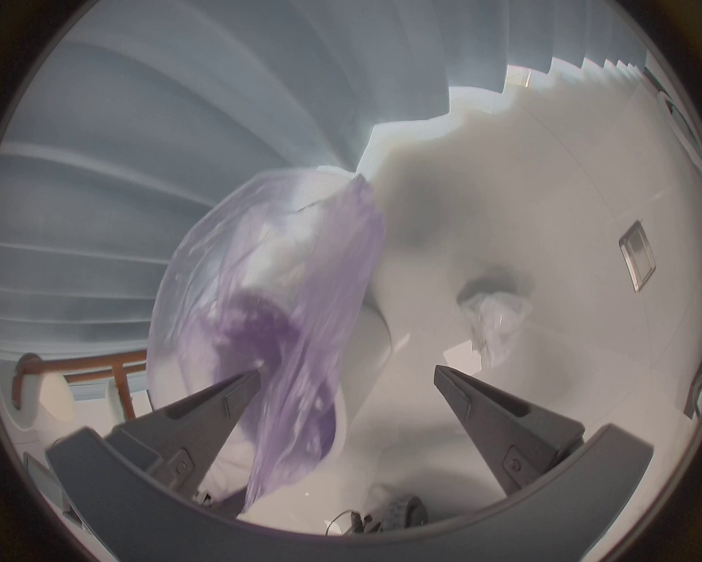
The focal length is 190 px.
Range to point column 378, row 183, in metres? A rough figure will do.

~0.37 metres

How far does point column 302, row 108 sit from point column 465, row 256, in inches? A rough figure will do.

~14 inches

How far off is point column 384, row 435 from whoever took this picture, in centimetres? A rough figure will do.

~35 centimetres

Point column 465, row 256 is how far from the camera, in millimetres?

~298 millimetres

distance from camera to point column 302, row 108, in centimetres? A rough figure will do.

~21 centimetres

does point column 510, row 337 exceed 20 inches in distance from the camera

no

